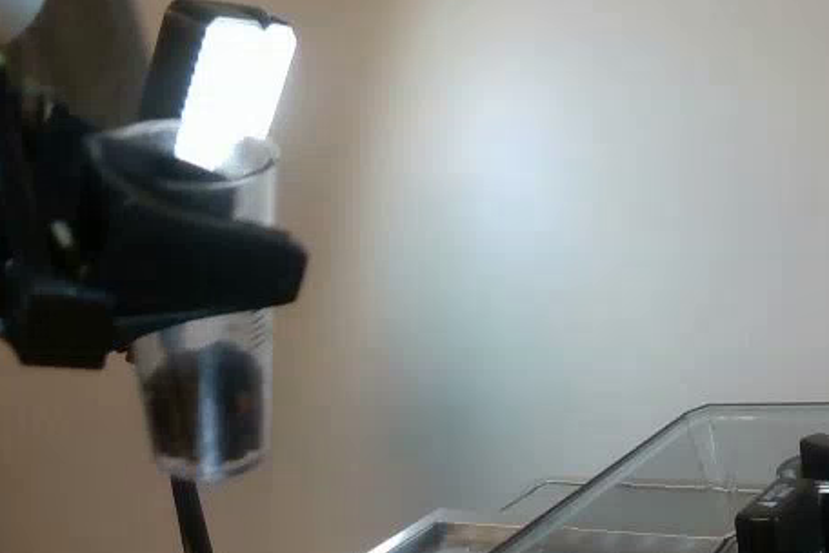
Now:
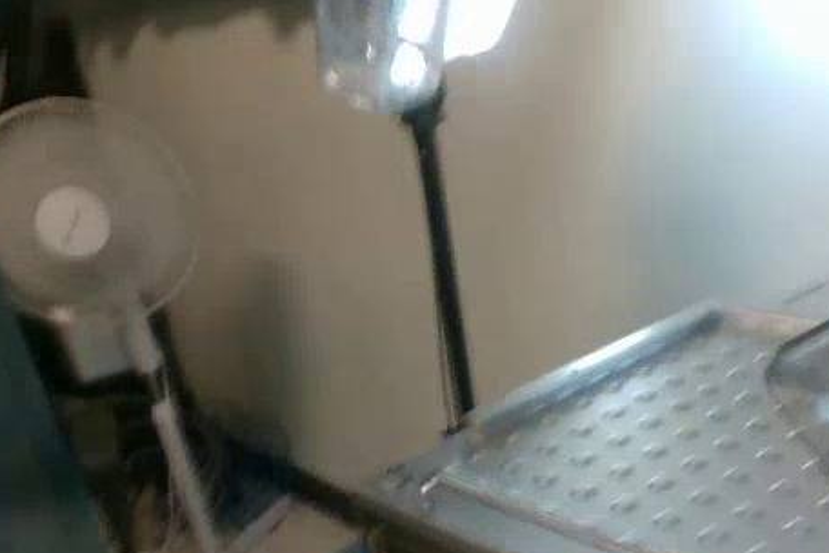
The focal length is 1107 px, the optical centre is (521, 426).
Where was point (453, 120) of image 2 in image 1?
hidden
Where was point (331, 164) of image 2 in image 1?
[62, 408]
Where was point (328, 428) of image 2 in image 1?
out of view
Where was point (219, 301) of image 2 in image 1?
out of view
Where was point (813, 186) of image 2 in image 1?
[543, 386]
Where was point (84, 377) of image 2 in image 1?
out of view
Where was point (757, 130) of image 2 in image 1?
[484, 339]
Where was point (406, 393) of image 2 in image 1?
out of view
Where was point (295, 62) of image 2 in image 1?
hidden
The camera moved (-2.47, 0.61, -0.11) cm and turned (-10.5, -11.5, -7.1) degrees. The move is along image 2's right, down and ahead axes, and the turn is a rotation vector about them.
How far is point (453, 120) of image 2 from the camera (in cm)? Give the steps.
Same point in image 1: hidden, so can't triangulate
Depth by eye ≈ 168.0 cm
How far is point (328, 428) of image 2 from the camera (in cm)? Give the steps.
Same point in image 1: out of view, so can't triangulate
Depth by eye ≈ 248.0 cm
